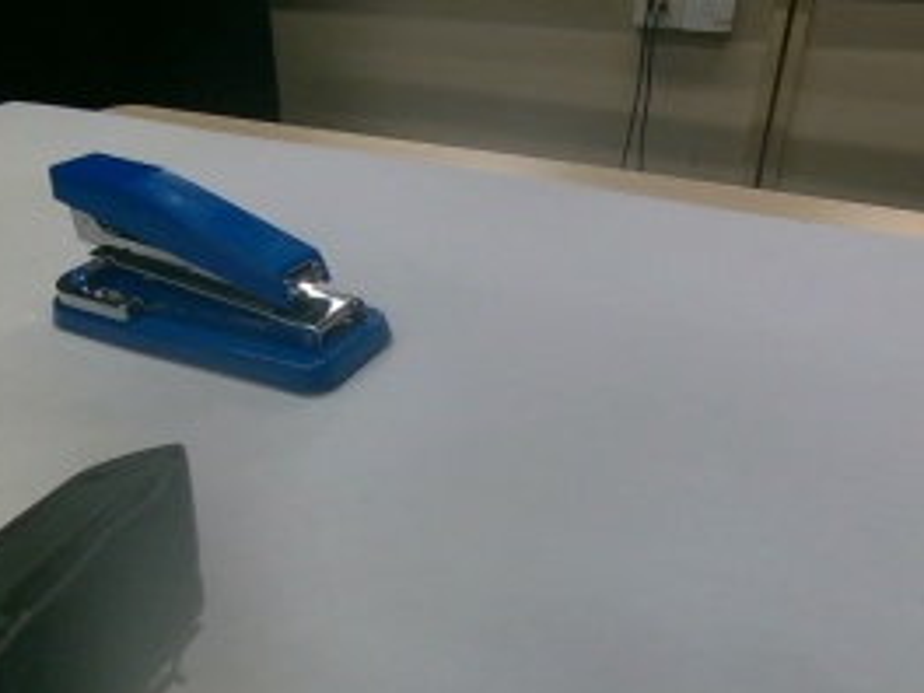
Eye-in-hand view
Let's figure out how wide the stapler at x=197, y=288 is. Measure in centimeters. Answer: approximately 5.7 centimeters
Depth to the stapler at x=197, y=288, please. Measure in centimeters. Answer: approximately 27.2 centimeters
